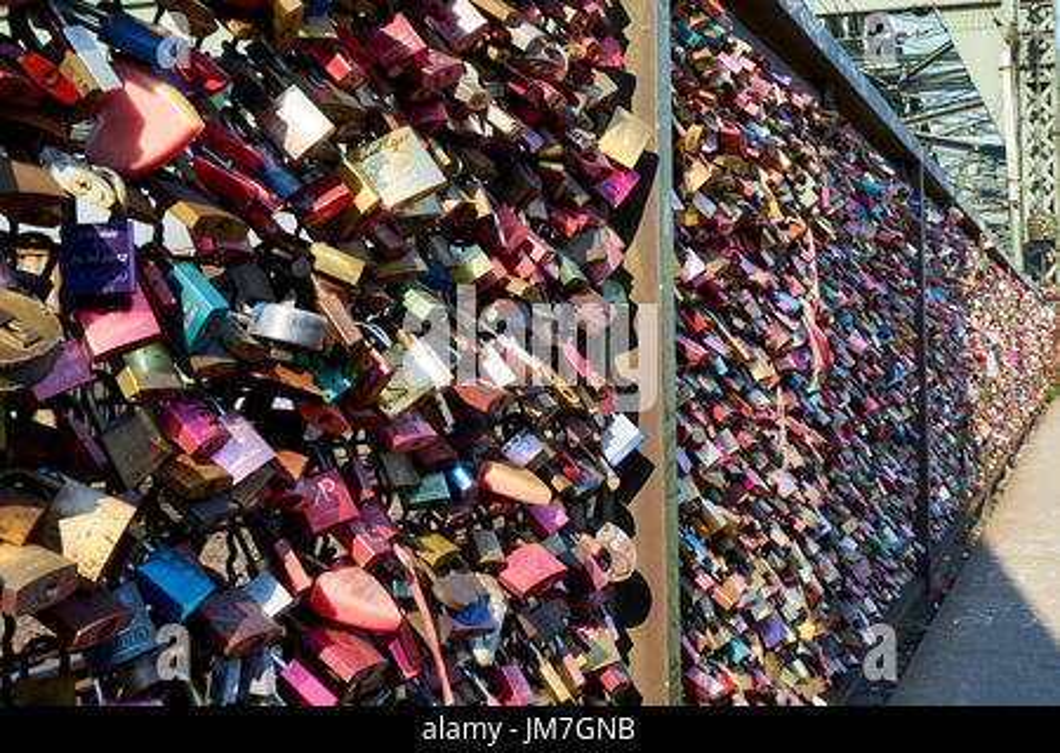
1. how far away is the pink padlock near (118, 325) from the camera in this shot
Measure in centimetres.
84.4 centimetres
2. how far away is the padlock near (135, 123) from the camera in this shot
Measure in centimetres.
87.0 centimetres
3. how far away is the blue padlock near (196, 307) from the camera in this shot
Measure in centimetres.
88.6 centimetres
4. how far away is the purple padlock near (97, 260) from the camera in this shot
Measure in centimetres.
84.1 centimetres
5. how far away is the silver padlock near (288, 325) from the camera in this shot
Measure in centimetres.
92.8 centimetres
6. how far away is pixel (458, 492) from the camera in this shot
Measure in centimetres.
115.7 centimetres
